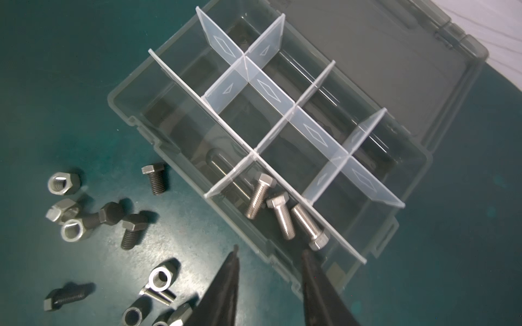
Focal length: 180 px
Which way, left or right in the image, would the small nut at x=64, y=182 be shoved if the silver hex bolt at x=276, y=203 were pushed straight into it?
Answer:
left
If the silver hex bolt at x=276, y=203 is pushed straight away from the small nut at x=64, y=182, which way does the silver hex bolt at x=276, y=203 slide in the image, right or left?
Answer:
right
